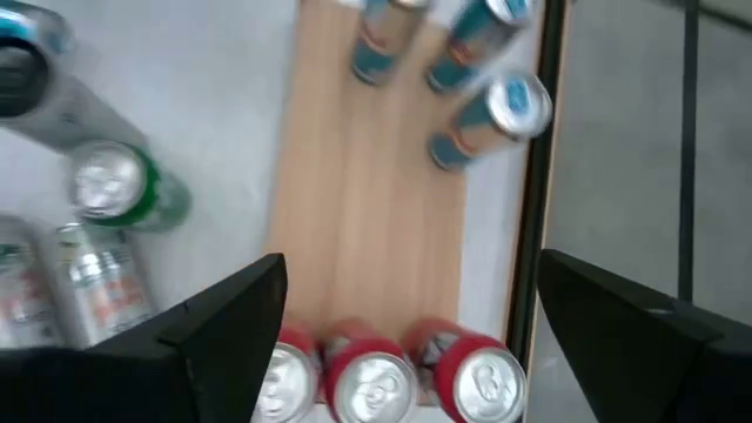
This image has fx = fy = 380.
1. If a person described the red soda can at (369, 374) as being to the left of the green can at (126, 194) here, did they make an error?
yes
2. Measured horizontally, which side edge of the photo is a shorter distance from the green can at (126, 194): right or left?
left
